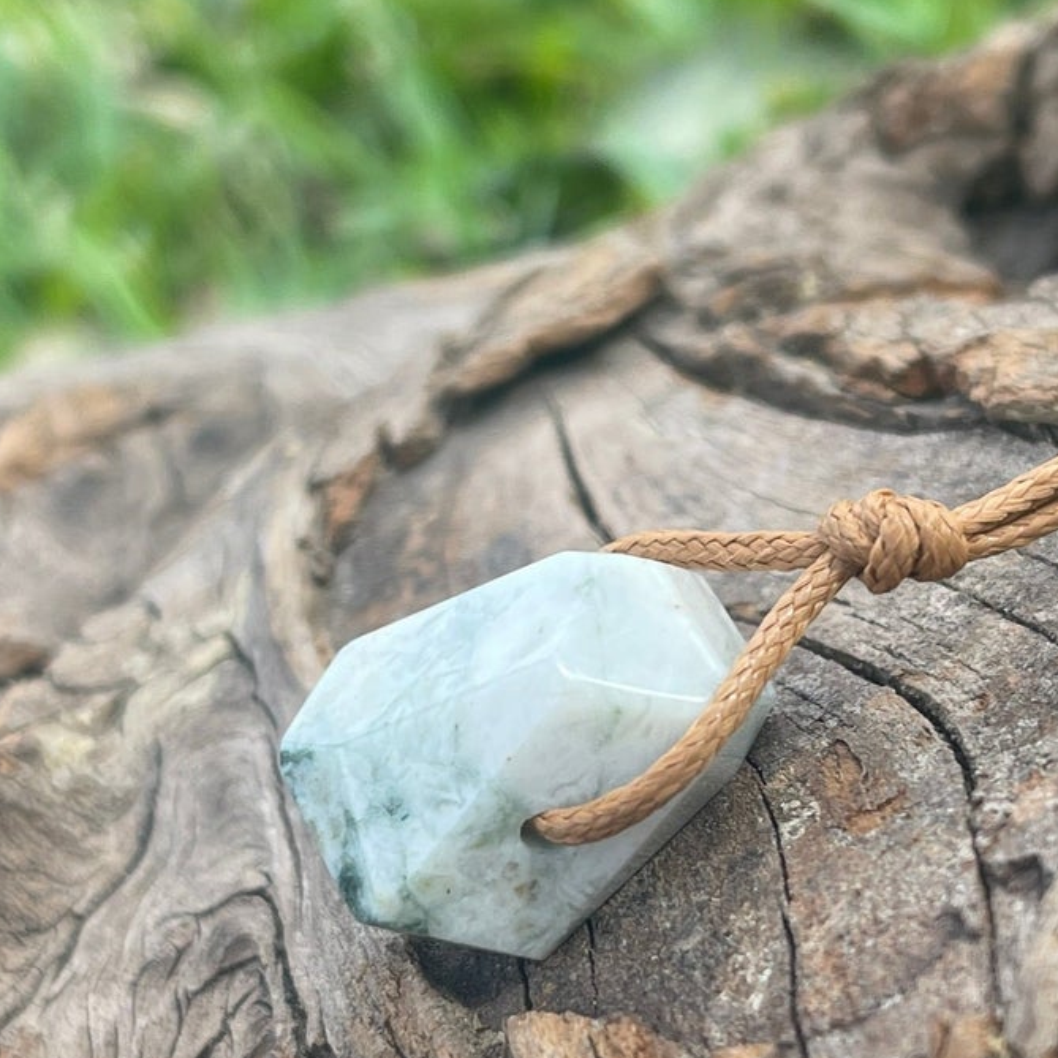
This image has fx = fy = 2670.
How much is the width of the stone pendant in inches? 0.6 in
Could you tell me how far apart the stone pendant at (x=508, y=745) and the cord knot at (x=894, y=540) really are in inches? 0.8 in
